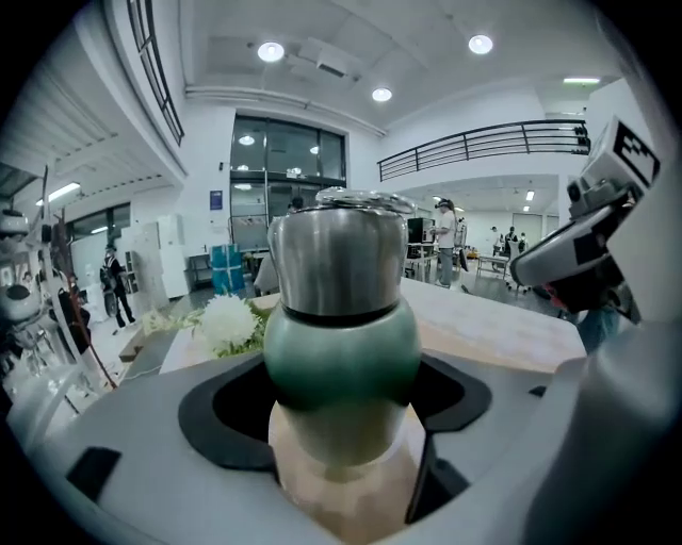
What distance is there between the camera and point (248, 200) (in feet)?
11.848

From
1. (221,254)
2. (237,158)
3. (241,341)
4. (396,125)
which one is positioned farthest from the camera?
(396,125)

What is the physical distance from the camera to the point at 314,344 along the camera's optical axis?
72mm

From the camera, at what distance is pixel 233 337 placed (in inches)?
6.11

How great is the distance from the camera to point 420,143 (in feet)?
12.704

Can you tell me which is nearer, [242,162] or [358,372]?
[358,372]

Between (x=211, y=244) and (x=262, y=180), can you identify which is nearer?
(x=211, y=244)

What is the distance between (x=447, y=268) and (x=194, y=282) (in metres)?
5.071

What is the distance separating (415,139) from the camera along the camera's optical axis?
13.018 ft

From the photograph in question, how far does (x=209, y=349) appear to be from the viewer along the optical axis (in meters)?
0.148

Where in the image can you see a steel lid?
(338, 262)

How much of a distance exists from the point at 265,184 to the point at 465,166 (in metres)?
5.226

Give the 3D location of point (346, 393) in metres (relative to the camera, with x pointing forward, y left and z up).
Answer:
(0.070, -0.002, -0.062)

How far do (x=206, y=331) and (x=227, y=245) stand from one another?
3.298m

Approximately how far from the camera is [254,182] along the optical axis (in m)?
3.612

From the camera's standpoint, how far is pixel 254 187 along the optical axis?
11.942 ft

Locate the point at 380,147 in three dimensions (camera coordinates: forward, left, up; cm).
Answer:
(516.0, -145.0, 474.2)

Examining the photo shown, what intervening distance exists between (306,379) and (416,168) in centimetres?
582.1
